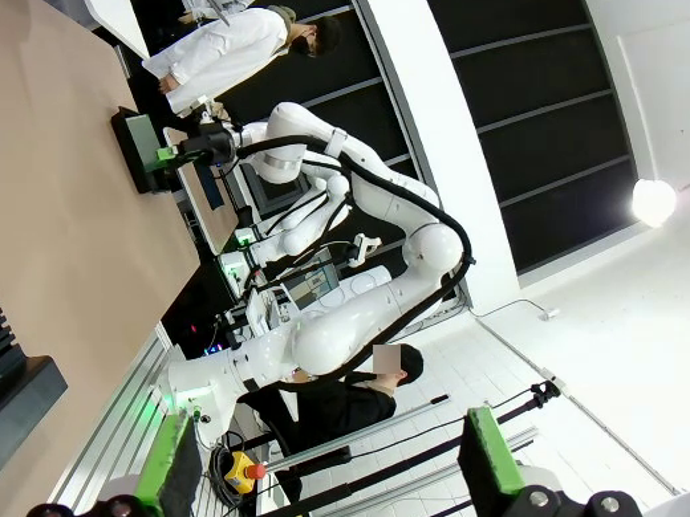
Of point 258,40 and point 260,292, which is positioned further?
point 260,292

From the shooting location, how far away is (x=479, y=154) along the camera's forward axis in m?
5.158

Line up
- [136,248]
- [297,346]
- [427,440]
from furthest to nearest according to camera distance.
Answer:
[427,440] > [297,346] > [136,248]

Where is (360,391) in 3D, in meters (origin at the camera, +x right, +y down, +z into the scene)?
(0.091, 0.772, 2.718)

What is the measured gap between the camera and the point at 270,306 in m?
2.743

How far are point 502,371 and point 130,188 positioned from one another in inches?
161.52

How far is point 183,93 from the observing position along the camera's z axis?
2.272 m

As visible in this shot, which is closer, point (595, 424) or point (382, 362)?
point (382, 362)

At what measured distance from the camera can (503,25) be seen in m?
5.043

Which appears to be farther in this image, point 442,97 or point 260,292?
point 442,97

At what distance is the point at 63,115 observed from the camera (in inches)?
23.66

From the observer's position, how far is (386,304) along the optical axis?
1.010 metres

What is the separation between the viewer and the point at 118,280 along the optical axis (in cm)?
62.2

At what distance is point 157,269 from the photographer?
80.5 centimetres

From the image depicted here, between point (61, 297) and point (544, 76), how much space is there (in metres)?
5.989

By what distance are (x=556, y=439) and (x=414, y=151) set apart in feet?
11.156

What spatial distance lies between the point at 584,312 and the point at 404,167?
8.368ft

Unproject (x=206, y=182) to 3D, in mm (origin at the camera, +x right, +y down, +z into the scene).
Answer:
(-690, -386, 2321)

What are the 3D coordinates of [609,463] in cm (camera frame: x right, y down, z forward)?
(176.6, 132.8, 264.6)

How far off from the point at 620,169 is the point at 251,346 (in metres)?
6.249

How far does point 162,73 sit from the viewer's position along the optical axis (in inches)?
84.62

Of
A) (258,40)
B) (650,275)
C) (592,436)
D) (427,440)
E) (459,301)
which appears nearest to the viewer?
(258,40)

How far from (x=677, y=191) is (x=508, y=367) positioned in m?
3.334
